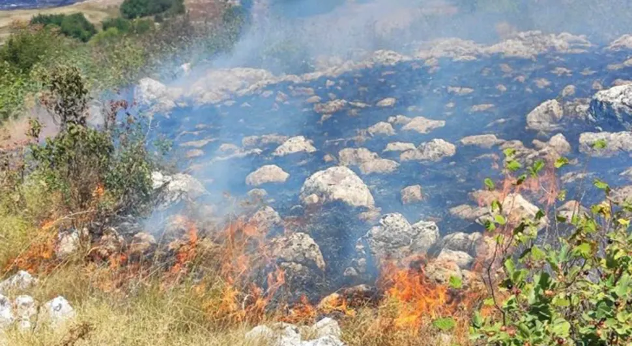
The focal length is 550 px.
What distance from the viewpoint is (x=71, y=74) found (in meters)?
5.95

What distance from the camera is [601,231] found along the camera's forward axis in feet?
8.59

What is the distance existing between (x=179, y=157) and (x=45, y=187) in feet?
14.8

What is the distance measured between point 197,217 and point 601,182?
5.99 meters

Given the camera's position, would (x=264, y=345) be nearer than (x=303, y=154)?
Yes

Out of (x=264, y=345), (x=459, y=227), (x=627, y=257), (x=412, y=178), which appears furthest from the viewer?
(x=412, y=178)

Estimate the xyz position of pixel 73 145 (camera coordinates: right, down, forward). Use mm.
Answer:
(-2535, -283, 5805)

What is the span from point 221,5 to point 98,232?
1960 centimetres

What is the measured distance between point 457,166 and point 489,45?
9496mm

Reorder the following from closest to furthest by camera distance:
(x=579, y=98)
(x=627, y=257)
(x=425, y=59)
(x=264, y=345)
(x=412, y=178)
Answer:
(x=627, y=257) < (x=264, y=345) < (x=412, y=178) < (x=579, y=98) < (x=425, y=59)

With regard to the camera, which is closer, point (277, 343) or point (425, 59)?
point (277, 343)

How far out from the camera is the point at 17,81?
9609mm

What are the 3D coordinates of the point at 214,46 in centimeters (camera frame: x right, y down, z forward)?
(-334, -416, 1828)

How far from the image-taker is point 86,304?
3660mm

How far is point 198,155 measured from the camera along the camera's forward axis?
1087 cm

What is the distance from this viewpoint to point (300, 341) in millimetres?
3697

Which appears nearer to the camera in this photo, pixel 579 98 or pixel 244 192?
pixel 244 192

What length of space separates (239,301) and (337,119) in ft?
25.9

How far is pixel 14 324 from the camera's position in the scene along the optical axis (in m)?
3.21

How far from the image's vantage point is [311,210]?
8.03 meters

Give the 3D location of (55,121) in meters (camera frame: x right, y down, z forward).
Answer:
(-2.82, -0.55, 5.99)

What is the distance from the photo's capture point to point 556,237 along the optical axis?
3814 millimetres

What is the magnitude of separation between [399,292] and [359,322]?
1.30 metres
